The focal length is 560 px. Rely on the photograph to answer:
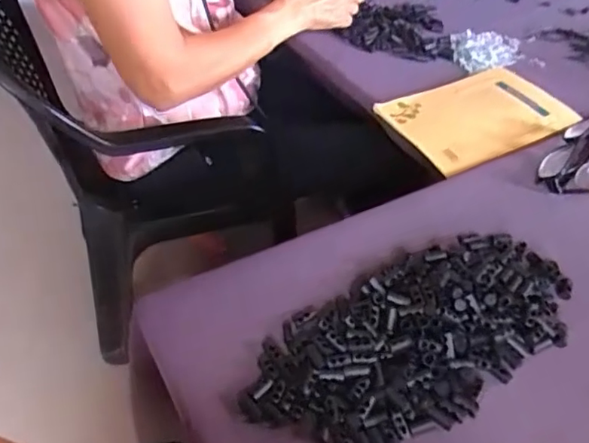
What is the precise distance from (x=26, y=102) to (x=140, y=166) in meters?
0.203

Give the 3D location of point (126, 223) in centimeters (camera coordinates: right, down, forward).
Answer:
(-25.0, 0.3, 82.4)

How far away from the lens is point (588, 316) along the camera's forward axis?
17.75 inches

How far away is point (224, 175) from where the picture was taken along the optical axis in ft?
2.580

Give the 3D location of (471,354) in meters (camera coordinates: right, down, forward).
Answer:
(0.129, 0.097, 0.404)

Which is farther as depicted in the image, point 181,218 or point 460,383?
point 181,218

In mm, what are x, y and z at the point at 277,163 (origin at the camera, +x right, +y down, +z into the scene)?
(-24, -81, 785)

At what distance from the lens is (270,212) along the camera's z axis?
870 mm

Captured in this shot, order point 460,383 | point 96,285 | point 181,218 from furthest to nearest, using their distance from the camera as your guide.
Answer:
1. point 96,285
2. point 181,218
3. point 460,383

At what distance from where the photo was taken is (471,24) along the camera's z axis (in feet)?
2.860

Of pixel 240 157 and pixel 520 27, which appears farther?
pixel 520 27

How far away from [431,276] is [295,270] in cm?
11.0

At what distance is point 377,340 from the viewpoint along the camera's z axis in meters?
0.405

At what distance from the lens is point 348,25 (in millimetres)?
817

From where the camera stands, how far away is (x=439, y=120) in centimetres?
65.0

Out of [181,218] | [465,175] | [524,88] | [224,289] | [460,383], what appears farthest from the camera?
[181,218]

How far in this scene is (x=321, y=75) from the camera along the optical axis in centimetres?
81.1

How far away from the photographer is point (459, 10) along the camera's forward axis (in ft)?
2.942

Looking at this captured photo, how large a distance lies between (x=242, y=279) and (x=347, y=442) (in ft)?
0.499

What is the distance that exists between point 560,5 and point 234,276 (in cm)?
78.1

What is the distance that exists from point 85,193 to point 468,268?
0.581 metres

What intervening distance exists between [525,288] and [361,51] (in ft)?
1.508

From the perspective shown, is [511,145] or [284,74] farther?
[284,74]
